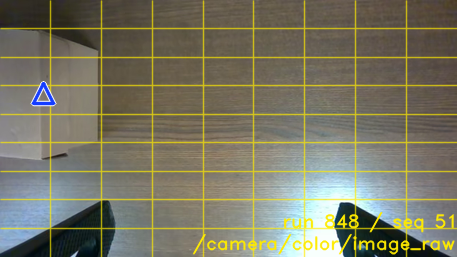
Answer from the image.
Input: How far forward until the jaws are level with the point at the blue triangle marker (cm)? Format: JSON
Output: {"value_cm": 16.6}
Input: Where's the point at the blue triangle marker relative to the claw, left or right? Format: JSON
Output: {"value": "left"}
